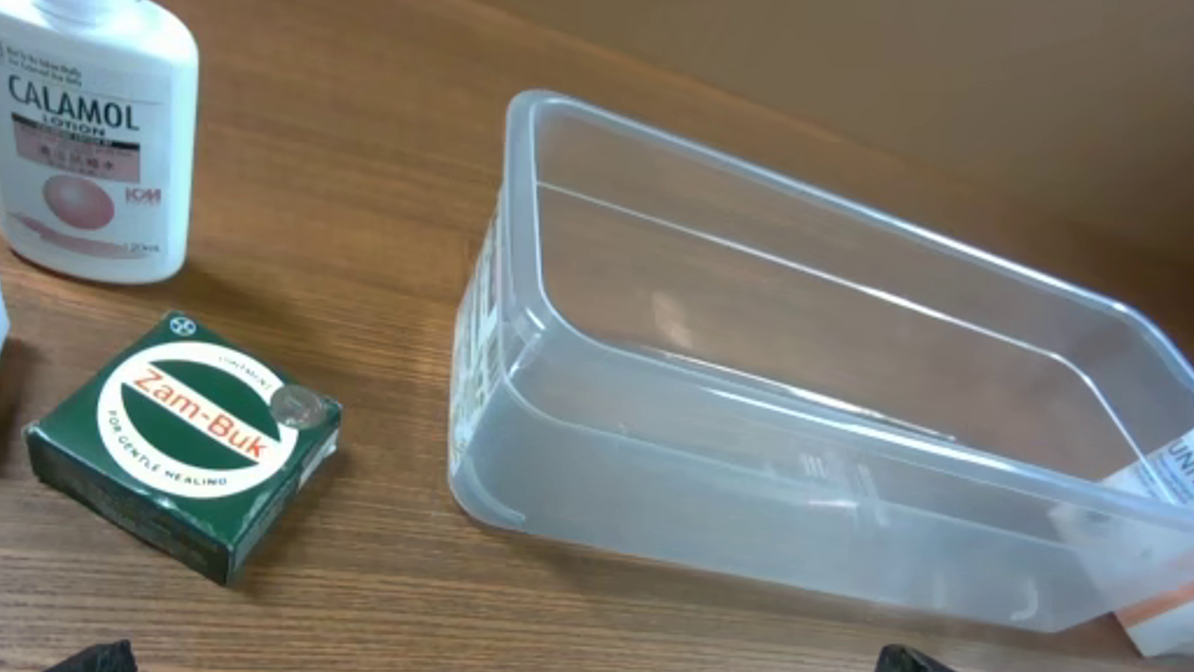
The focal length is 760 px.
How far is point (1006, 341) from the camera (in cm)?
35.7
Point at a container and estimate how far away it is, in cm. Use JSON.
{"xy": [670, 299], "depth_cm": 33.7}
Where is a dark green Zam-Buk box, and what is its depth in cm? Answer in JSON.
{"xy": [187, 444], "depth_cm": 21.6}
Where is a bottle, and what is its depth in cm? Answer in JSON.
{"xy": [82, 59], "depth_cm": 20.7}
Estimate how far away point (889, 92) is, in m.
0.621
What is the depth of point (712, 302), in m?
0.339
